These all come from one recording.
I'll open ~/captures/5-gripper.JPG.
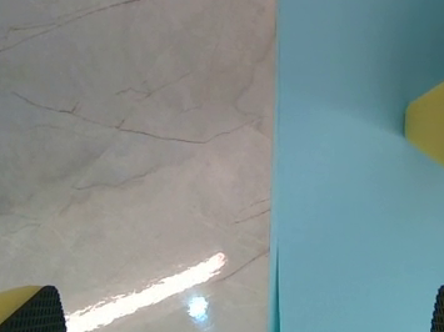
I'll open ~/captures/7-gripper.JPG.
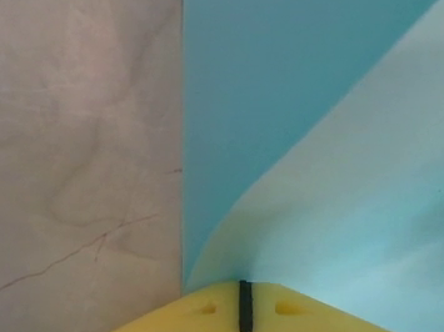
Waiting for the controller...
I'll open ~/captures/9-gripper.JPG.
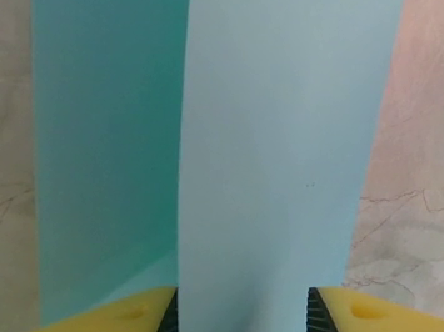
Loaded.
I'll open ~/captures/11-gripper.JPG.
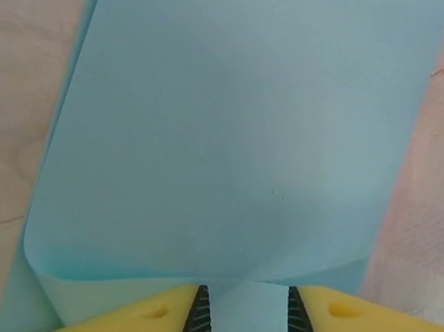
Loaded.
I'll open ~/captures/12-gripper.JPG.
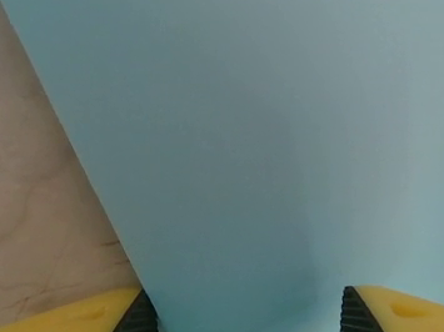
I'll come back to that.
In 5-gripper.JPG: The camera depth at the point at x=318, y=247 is 0.201 metres.
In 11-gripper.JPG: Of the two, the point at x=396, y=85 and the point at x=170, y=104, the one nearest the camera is the point at x=170, y=104.
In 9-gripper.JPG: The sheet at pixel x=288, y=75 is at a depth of 0.100 metres.
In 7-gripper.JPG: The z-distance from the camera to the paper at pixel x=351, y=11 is 0.091 metres.
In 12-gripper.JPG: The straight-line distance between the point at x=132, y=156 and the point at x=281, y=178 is 0.030 metres.
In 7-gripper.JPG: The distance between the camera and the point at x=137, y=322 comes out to 0.076 metres.
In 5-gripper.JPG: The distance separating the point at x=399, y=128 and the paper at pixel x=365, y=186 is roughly 0.033 metres.
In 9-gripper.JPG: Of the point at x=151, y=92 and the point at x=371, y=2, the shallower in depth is the point at x=151, y=92.
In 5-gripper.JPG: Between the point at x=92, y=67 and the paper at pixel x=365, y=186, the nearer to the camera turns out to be the point at x=92, y=67.
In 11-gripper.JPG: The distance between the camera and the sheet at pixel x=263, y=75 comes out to 0.092 metres.
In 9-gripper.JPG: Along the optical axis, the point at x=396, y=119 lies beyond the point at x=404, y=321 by 0.073 metres.
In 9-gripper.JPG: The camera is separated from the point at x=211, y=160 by 0.091 metres.
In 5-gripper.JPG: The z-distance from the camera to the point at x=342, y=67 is 0.196 metres.
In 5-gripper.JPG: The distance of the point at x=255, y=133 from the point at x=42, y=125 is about 0.074 metres.
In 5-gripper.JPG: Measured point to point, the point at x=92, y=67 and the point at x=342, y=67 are 0.103 metres apart.
